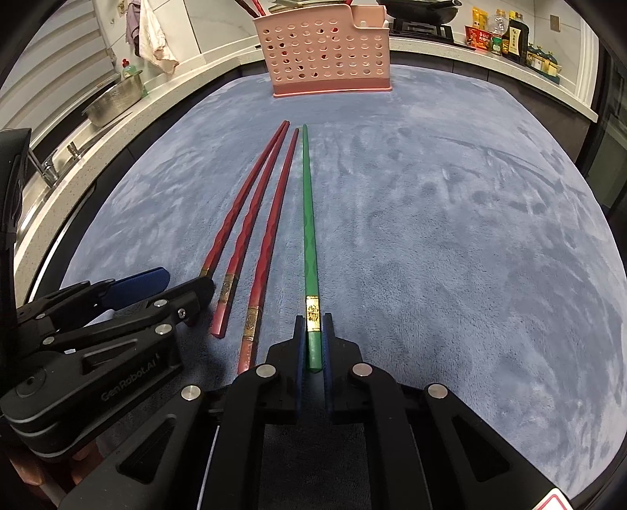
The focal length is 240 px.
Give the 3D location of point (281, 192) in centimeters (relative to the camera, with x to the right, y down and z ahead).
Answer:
(-2.6, -5.5, 18.2)

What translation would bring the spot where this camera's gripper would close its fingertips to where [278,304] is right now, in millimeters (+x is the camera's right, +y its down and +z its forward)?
(-22, -13, 7)

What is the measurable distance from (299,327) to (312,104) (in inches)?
11.67

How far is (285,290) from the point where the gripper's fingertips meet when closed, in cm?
3.0

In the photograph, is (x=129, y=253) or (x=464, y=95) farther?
(x=464, y=95)

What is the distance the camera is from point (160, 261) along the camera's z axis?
0.563 feet

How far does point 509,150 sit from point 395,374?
10.43 inches

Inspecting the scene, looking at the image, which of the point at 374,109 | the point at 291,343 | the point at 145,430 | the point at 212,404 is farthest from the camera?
the point at 374,109

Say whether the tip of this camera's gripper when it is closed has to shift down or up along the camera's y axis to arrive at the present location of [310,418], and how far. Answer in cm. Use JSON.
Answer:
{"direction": "down", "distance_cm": 3.8}

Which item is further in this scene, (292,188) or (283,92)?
(283,92)

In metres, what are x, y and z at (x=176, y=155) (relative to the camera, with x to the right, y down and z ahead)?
(-0.194, -0.152, 0.274)

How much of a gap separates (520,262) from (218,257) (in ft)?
0.688

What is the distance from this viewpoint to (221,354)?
0.125 meters

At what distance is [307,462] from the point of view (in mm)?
88

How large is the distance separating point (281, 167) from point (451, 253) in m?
0.157

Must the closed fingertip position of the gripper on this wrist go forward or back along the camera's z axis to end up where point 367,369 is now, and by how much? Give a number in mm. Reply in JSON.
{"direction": "back", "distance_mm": 53}

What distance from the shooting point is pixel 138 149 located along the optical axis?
14.55 inches

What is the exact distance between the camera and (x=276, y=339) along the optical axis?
0.411ft

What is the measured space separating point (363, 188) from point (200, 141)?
0.816ft

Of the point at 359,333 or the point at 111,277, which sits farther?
the point at 111,277

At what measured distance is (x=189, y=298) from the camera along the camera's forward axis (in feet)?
0.382

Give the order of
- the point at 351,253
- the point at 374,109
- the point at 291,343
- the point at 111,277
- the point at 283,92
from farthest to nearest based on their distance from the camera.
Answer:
the point at 283,92 → the point at 374,109 → the point at 111,277 → the point at 351,253 → the point at 291,343

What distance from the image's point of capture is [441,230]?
144 millimetres

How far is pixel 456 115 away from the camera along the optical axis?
0.229 metres

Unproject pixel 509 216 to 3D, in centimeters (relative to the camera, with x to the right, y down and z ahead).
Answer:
(14.9, -3.6, 14.0)

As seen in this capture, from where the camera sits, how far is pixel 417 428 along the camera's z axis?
0.061 metres

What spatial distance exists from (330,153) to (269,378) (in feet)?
0.639
